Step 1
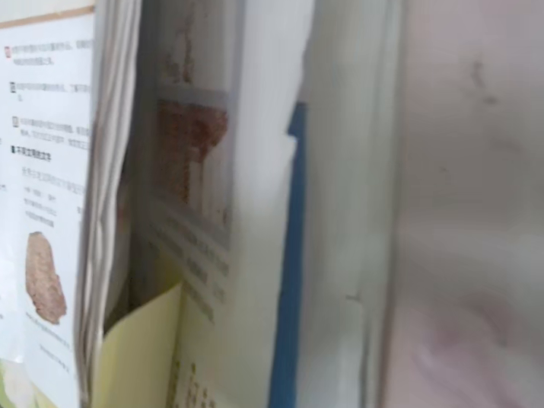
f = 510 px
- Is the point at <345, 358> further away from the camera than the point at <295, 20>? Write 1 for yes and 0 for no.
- 1
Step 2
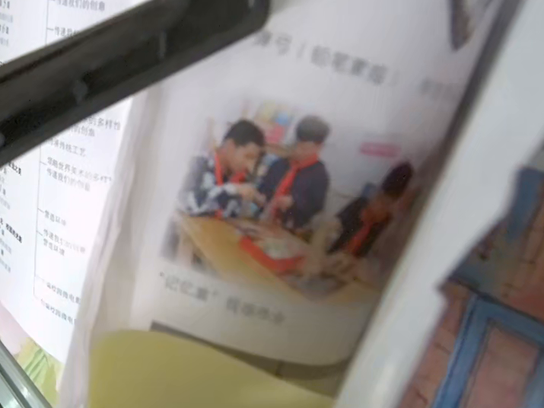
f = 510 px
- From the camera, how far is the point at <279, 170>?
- 4.5 inches.
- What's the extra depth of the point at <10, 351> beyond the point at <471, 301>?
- 6.5 inches.
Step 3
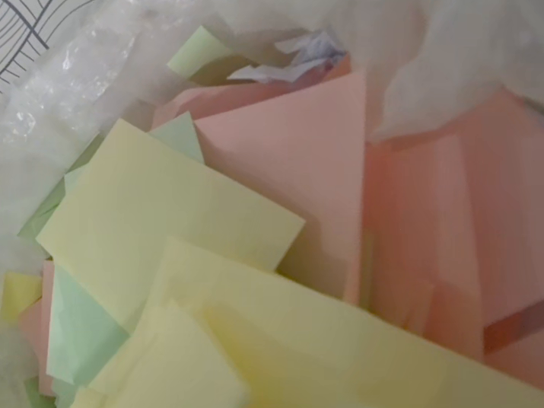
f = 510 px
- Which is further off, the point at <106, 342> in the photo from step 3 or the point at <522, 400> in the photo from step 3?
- The point at <106, 342> in the photo from step 3.
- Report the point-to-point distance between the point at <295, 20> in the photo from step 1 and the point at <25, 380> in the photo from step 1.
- 8.8 inches.
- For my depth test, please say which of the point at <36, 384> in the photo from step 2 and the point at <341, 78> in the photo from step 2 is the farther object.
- The point at <36, 384> in the photo from step 2.
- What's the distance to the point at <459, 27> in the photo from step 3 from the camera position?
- 4.3 inches.
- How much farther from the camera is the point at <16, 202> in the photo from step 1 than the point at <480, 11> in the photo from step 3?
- 3.6 inches.
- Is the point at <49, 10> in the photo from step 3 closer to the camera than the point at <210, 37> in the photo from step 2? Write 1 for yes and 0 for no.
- 0
